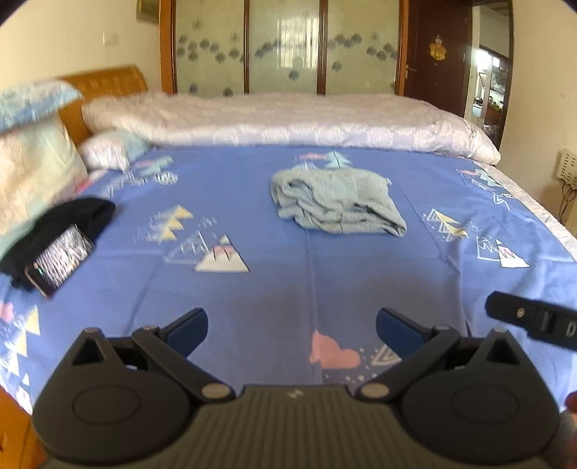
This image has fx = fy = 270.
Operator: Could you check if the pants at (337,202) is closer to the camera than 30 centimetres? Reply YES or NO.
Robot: NO
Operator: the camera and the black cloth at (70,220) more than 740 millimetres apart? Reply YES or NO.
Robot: NO
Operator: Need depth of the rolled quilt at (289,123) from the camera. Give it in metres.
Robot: About 0.95 metres from the camera.
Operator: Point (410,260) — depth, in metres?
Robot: Estimated at 0.43 metres.
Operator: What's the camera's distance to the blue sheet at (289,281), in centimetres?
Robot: 39 centimetres, roughly.
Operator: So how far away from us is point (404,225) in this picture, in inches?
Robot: Maybe 19 inches.
